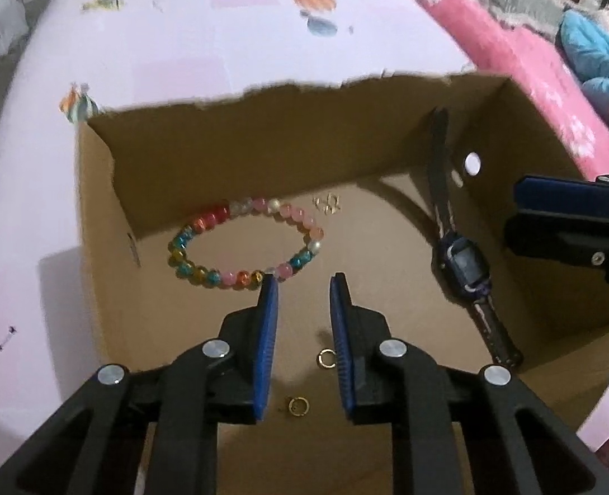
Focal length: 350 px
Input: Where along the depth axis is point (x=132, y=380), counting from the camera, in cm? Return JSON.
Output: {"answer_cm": 7.0}
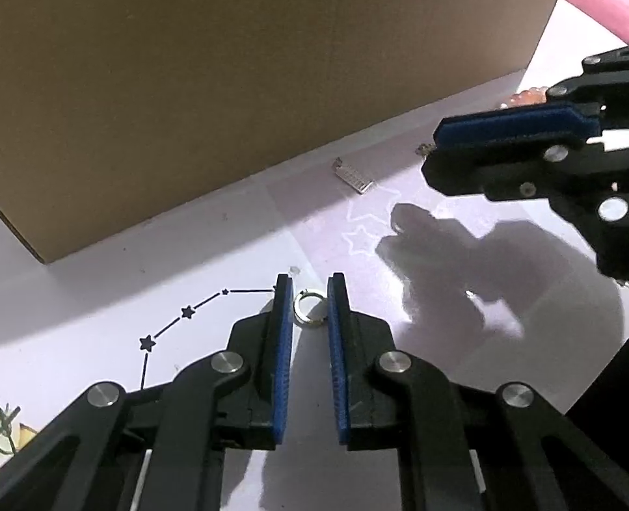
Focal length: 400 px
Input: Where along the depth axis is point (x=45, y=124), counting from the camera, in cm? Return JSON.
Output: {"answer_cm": 8.4}
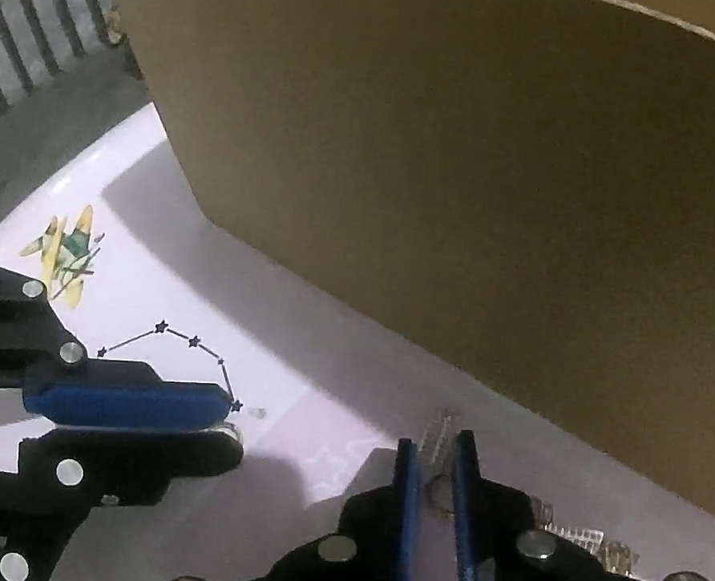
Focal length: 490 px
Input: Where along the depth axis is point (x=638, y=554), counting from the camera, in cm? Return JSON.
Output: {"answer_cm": 9.8}
